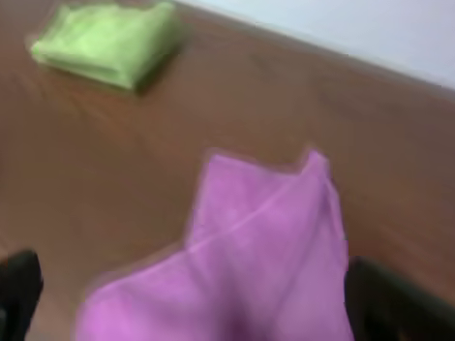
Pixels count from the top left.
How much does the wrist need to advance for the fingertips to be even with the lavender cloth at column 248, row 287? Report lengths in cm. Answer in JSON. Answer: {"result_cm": 12.3}
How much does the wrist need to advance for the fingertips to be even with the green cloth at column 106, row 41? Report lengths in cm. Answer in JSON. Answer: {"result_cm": 38.3}
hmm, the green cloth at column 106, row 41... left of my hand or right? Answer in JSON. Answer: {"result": "left"}
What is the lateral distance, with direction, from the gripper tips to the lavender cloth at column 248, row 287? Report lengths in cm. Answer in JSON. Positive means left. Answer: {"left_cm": -4.7}
